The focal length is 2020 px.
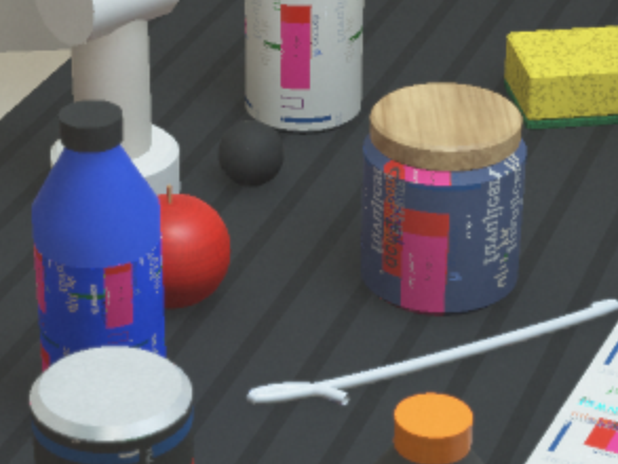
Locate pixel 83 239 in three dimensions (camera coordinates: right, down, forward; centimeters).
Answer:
(-10.5, 0.3, 93.6)

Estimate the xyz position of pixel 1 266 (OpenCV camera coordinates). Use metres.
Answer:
(-0.174, 0.020, 1.135)

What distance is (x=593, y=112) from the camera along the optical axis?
128.6 centimetres

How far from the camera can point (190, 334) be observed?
1.074 m

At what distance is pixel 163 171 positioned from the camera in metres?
1.173

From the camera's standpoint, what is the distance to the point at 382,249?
1.082 m

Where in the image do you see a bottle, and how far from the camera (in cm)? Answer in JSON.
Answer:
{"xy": [98, 241], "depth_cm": 93.7}

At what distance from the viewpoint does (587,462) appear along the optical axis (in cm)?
93.2

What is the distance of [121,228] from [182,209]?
0.136 m

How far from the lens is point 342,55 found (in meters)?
1.259

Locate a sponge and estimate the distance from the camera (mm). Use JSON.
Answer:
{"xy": [595, 76], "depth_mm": 1274}

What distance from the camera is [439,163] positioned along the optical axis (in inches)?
41.10

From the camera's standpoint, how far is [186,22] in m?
1.434
